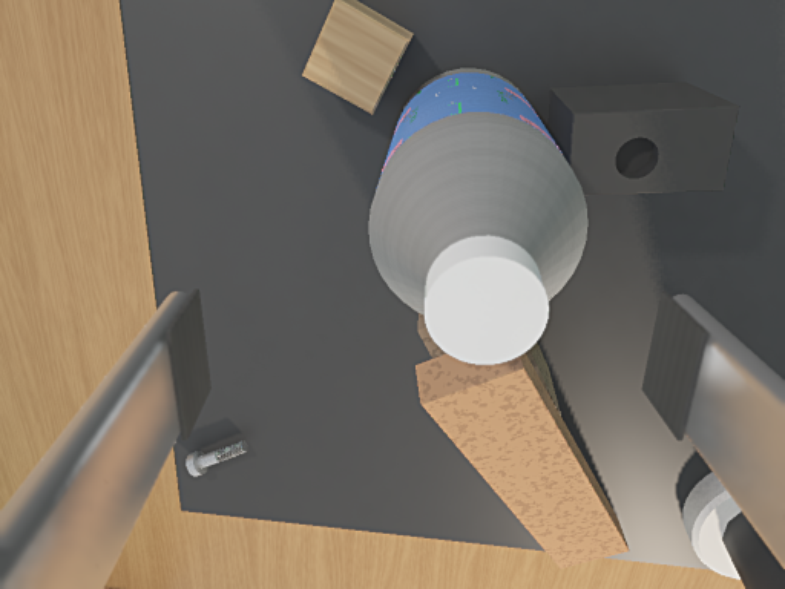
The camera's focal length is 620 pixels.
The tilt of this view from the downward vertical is 28 degrees.
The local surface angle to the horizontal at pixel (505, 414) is 20 degrees.
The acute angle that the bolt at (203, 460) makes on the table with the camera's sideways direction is 27 degrees.
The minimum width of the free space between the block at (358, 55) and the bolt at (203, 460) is 9.0 inches.
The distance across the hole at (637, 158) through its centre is 0.6 inches.
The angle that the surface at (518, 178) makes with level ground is 58 degrees.
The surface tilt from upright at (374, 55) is 90 degrees.
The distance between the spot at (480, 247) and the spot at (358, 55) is 5.7 inches.
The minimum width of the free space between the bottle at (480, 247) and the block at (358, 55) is 0.5 inches.
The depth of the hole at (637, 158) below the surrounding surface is 0.4 inches.
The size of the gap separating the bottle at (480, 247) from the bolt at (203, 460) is 7.7 inches.
